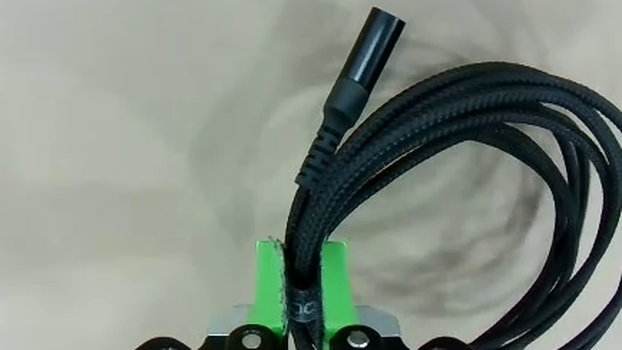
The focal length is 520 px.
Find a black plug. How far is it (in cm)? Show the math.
Pixel: (379, 36)
Edges: (304, 186), (389, 14)
Size in the image = sqrt((389 - 304)**2 + (186 - 14)**2) = 192 px
Actual size ~ 5.1 cm
Distance from the camera = focal length * actual size / size in the image = 520 * 5.1 / 192 = 13.8 cm
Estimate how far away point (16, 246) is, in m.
0.191
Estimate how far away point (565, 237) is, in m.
0.168
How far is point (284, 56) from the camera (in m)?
0.162
